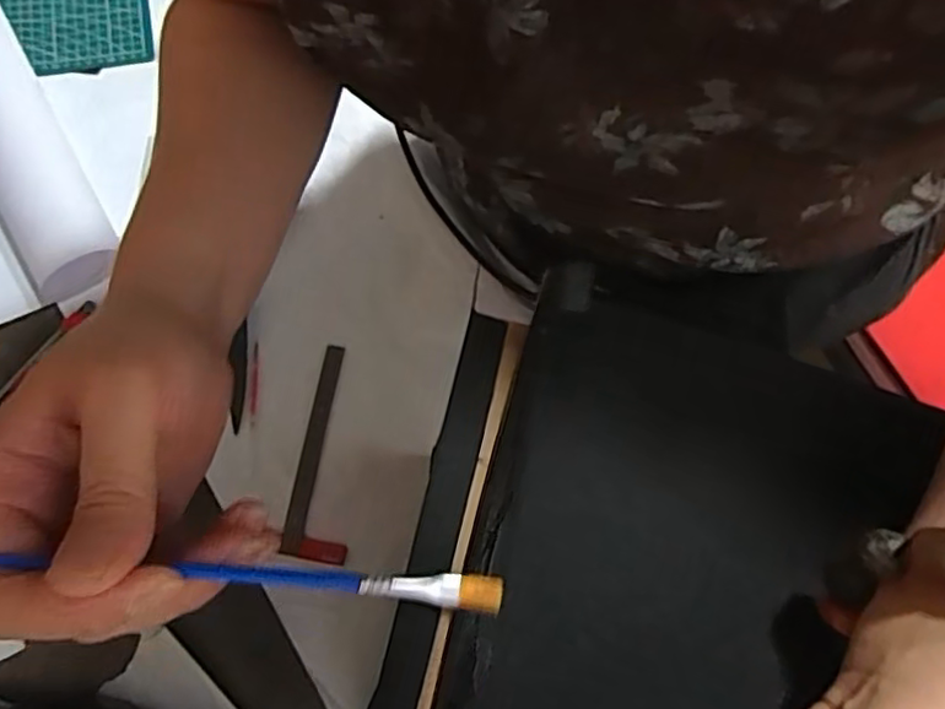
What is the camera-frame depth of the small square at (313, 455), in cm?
58.5
